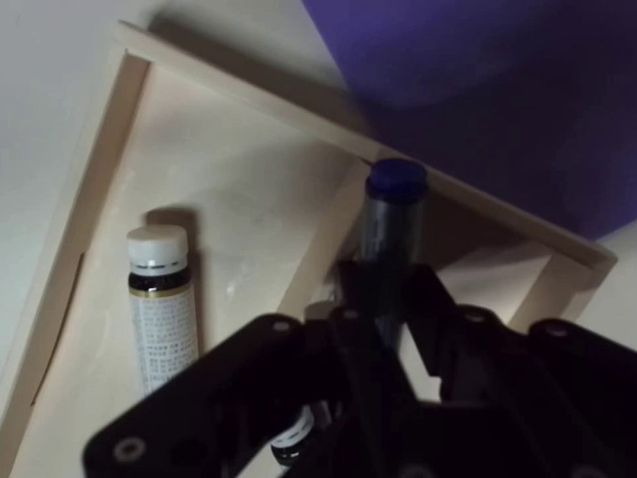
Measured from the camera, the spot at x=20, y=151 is 181 mm away.
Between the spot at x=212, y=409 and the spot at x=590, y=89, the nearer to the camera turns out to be the spot at x=212, y=409.
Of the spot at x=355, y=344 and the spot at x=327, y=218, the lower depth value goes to the spot at x=355, y=344.
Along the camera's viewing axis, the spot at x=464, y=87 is 178 mm out.
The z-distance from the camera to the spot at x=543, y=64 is 177 mm.
